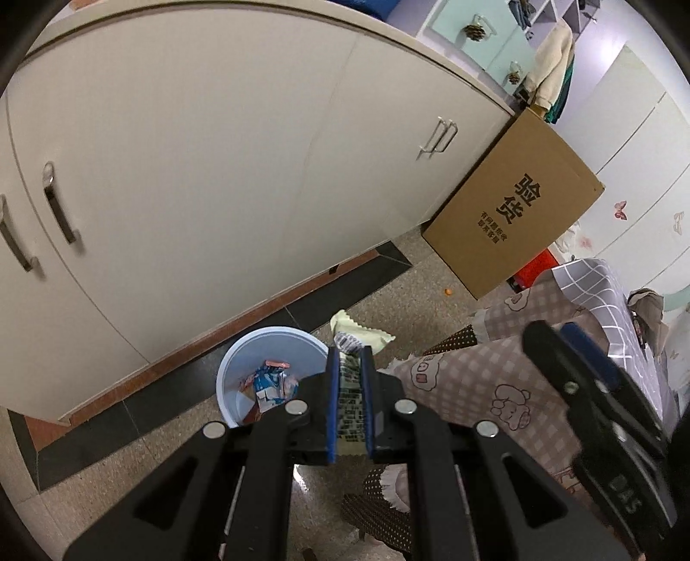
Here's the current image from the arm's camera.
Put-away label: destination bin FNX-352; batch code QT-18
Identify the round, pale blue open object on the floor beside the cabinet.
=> It is a small bin with some wrappers inside.
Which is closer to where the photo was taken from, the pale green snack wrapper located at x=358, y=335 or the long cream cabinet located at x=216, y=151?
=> pale green snack wrapper
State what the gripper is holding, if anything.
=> The gripper is holding a crumpled, pale green wrapper.
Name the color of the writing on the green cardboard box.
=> The box is brown; its writing is black.
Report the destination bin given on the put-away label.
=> FNX-352
